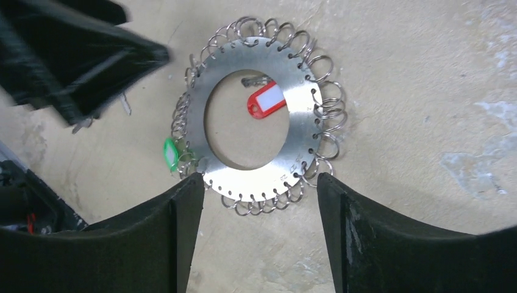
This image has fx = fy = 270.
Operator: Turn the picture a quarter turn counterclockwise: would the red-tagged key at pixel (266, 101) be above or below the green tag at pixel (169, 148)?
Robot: above
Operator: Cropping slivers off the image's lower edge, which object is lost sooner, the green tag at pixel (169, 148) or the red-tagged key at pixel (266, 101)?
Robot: the green tag
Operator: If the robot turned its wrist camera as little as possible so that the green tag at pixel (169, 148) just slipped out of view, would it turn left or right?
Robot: right
